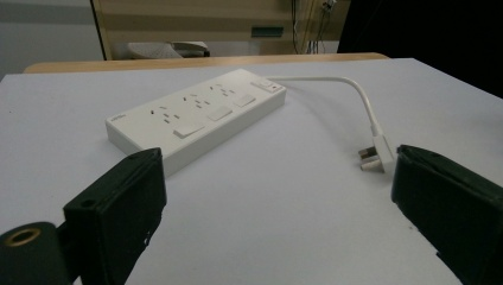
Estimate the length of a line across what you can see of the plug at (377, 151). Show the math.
Physical size ≈ 3.7 cm
Edge pixels: (377, 134), (377, 168)
Size in the image = 168 - 134 = 34 px
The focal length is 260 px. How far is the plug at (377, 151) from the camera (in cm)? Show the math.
Depth = focal length × physical size / size in the image = 260 × 3.7 / 34 = 28.3 cm
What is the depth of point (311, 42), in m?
1.70
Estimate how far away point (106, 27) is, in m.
1.21
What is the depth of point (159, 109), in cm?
27.8
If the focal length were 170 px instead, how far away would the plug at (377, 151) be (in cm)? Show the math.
Depth = focal length × physical size / size in the image = 170 × 3.7 / 34 = 18.5 cm
